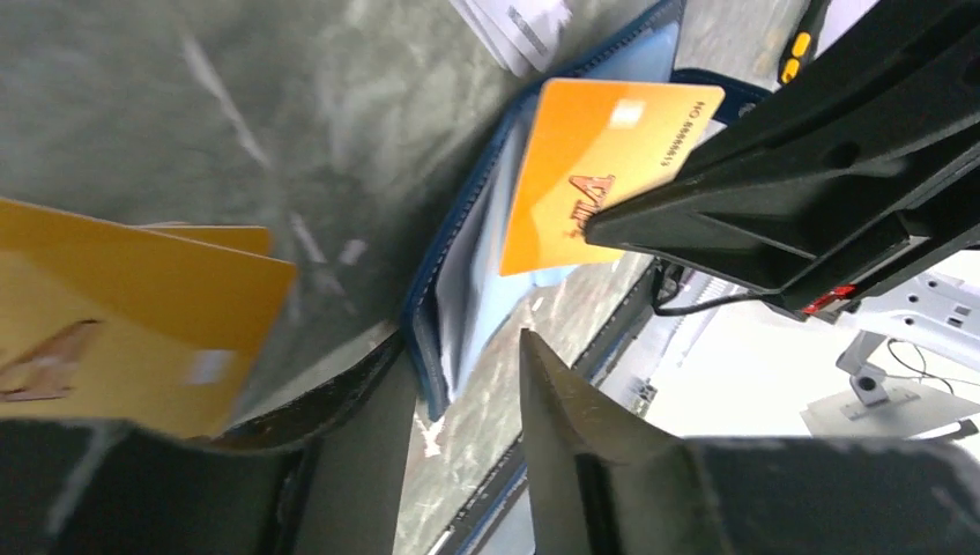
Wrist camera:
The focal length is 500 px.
Moving the orange-gold credit card @ (617, 130) toward the wallet @ (463, 300): is that a move to the left or to the right in this view?
Left

Toward the wallet @ (463, 300), does the orange-gold credit card @ (617, 130) need to move up or down in the image?
Down

